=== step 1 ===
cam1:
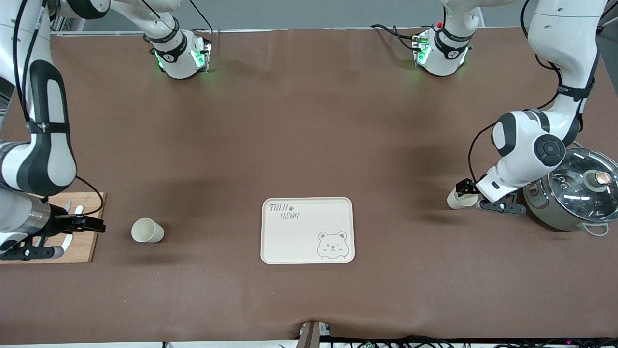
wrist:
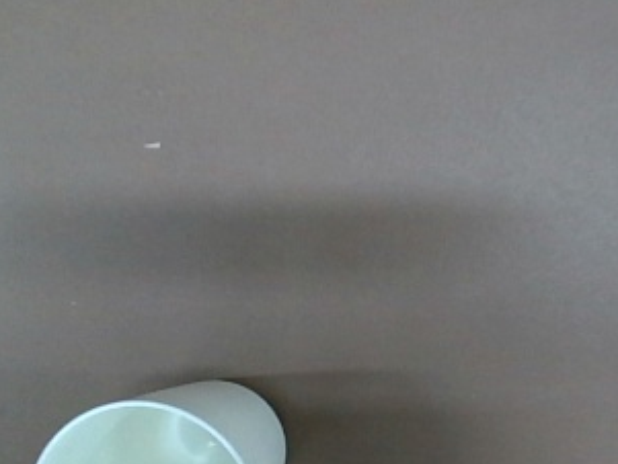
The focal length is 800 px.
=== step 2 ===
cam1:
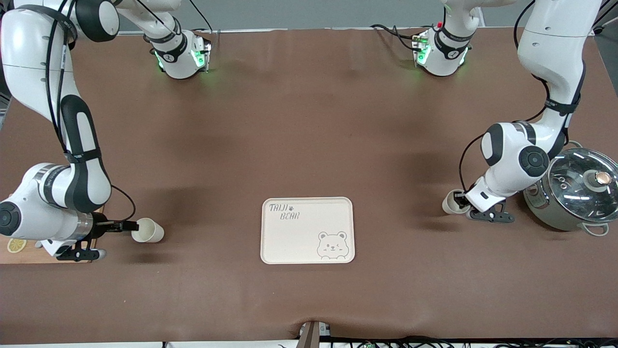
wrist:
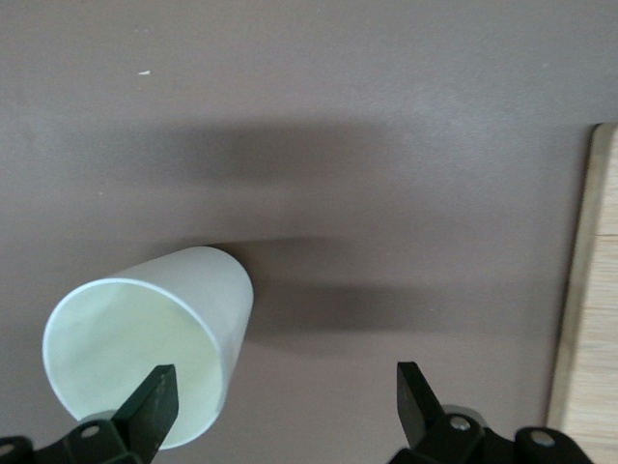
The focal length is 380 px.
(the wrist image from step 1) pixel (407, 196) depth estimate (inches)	12
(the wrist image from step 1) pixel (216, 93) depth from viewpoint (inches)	13
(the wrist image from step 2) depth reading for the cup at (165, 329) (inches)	8
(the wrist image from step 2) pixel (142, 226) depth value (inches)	9
